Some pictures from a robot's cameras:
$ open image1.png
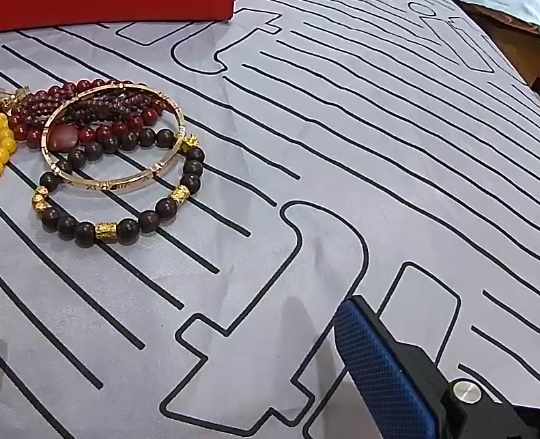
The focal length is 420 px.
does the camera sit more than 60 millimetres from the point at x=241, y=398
yes

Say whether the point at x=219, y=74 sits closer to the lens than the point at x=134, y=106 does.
no

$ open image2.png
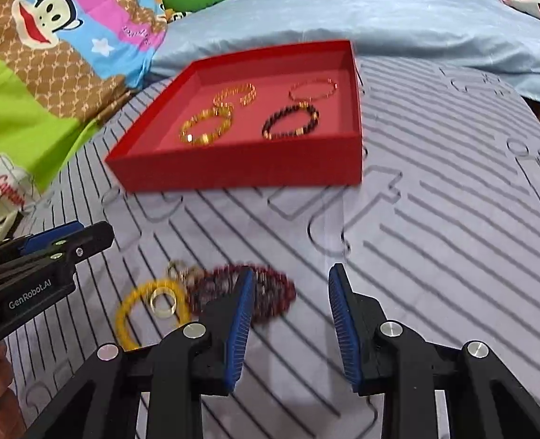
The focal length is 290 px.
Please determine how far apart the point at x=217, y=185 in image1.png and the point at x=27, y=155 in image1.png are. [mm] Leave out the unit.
87

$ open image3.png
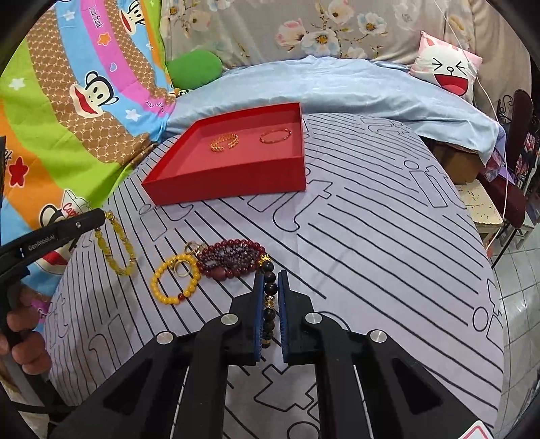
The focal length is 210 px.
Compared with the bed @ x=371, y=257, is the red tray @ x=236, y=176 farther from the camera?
yes

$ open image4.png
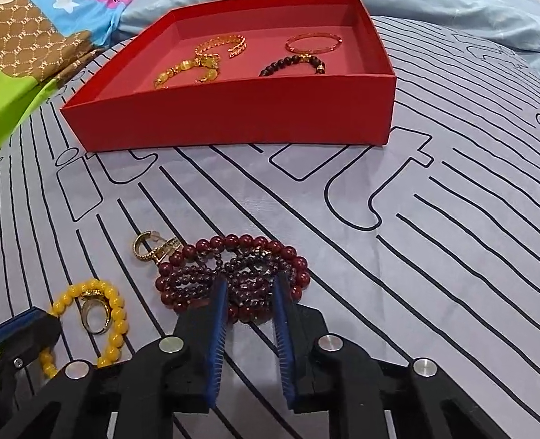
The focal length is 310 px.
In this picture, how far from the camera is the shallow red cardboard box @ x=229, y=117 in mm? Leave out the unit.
186

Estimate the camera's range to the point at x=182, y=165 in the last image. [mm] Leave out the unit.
203

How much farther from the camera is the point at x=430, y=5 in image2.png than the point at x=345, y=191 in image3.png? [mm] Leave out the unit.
253

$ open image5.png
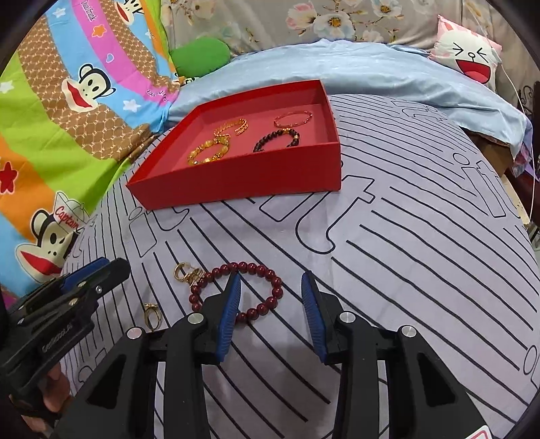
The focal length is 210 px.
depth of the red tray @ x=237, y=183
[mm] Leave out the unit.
188

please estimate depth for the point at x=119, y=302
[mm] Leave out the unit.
168

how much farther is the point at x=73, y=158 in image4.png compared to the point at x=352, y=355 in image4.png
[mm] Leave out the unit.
160

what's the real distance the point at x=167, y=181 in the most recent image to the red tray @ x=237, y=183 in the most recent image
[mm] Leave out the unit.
76

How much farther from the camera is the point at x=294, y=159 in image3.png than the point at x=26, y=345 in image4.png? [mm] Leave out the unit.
114

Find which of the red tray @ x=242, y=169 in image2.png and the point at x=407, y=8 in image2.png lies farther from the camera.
point at x=407, y=8 in image2.png

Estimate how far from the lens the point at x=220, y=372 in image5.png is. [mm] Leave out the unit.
114

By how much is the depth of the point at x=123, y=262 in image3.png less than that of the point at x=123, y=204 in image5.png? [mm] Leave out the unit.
40

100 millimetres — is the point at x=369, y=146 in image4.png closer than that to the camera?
no

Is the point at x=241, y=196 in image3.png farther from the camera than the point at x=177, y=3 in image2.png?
no

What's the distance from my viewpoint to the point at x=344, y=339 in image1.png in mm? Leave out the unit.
119

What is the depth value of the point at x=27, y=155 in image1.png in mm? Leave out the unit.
164

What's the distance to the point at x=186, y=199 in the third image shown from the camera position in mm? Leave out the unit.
288

